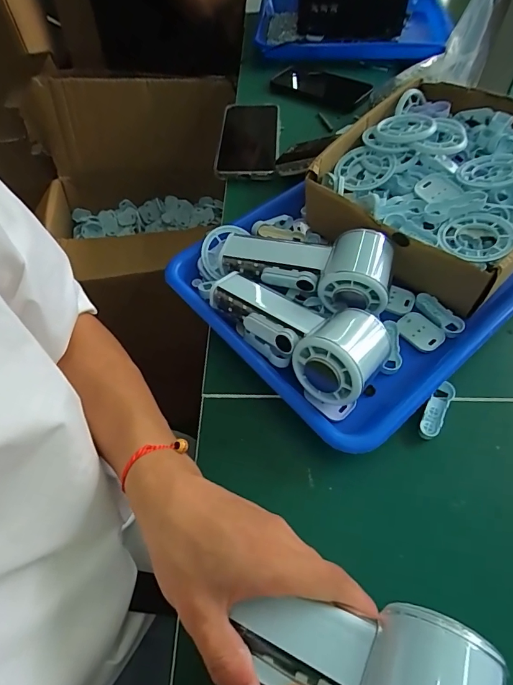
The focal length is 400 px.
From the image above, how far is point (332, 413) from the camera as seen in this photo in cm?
32.0

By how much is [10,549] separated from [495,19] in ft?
2.173

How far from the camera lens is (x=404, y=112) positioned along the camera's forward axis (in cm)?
40.4

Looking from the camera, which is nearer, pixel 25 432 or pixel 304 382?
pixel 25 432

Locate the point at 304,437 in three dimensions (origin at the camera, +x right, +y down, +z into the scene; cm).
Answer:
(3.9, 7.7, 32.4)

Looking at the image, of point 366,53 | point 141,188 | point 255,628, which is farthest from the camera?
point 141,188

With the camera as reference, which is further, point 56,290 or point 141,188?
point 141,188

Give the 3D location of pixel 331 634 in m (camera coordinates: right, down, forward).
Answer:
(0.037, 0.142, 0.196)

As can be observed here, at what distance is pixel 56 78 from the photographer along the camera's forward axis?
28.34 inches

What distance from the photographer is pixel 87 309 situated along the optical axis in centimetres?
33.7

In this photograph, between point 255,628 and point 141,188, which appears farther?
point 141,188

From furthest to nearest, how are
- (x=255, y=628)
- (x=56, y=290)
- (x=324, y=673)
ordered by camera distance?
(x=56, y=290), (x=255, y=628), (x=324, y=673)

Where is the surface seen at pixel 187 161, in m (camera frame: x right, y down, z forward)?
(-0.141, -0.372, 0.828)

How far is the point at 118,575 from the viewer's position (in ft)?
0.914

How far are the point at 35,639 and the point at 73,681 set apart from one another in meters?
0.034

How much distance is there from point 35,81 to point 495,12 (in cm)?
72.6

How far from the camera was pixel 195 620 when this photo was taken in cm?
20.1

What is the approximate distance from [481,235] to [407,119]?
15.1 centimetres

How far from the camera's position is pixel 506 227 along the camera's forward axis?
0.327 metres

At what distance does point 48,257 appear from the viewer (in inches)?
10.95

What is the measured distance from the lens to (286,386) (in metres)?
0.310

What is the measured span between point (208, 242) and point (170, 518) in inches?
10.15

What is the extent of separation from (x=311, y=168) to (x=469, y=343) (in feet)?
0.688
